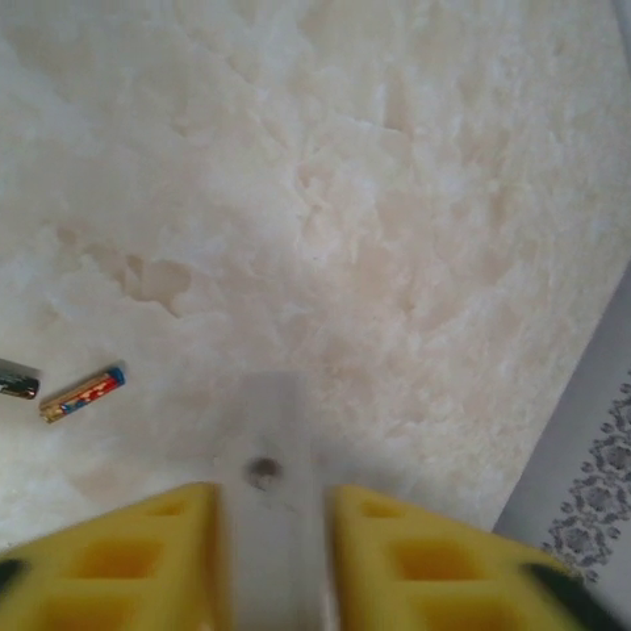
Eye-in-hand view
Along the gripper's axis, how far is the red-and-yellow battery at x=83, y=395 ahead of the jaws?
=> 0.142 metres
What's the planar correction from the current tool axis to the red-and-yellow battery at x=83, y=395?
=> left 0.093 metres / down 0.073 metres
